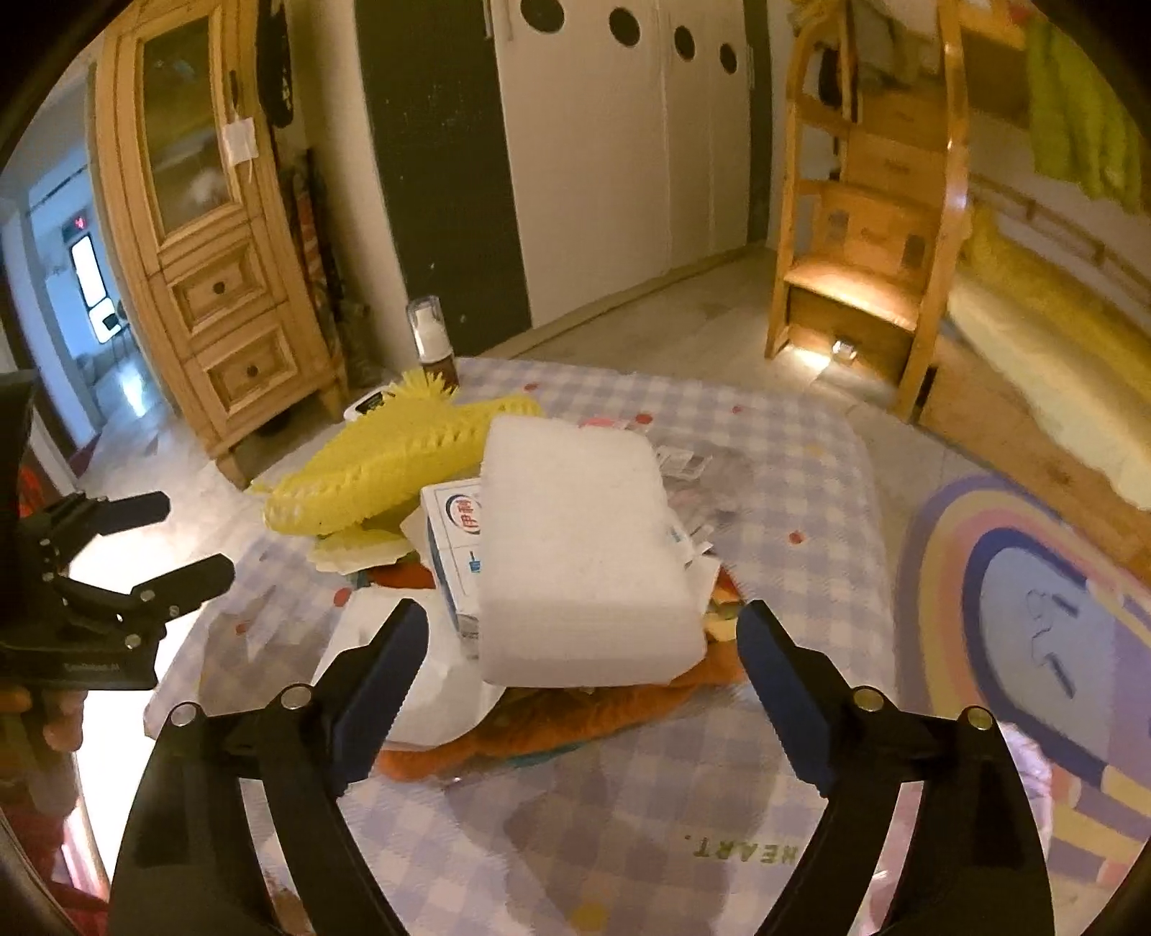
- gripper aperture needed for the white foam block near (x=585, y=596)?
[a] 108 millimetres
[b] 66 millimetres
- [b] 66 millimetres
- Of the two, the fuzzy orange knitted cloth and the white foam block near (x=585, y=596), which is closest to the camera?
[a] the fuzzy orange knitted cloth
[b] the white foam block
- [b] the white foam block
